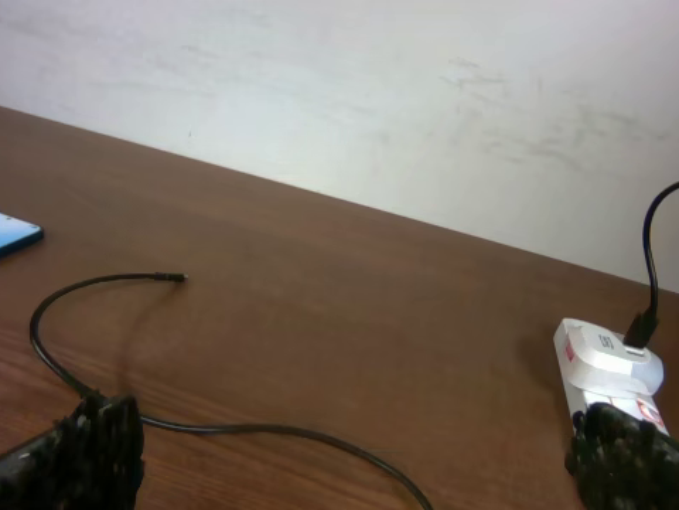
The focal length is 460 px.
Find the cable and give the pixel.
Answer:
(201, 428)

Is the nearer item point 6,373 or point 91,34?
point 6,373

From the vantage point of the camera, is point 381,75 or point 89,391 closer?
point 89,391

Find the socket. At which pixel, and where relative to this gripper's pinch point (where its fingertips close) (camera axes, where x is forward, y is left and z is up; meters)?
(607, 360), offset (0.235, -0.195, -0.044)

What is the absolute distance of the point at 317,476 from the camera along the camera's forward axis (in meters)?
0.273

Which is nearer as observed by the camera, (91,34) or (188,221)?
(188,221)

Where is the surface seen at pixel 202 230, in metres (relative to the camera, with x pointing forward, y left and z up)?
(0.501, 0.146, 0.027)

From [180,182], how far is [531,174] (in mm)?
447

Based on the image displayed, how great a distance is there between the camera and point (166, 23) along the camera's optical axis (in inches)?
23.41

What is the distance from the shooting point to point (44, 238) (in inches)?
17.02

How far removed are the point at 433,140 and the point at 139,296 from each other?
1.275ft

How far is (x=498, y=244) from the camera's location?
61.4cm

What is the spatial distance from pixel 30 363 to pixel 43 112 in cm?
53.1

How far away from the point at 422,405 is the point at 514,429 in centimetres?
7.0

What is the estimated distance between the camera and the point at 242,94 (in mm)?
611

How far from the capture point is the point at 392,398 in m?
0.337

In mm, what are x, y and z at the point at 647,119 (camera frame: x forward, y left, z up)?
(511, -359, 158)

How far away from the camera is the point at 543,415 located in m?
0.347

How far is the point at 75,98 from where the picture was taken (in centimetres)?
67.1
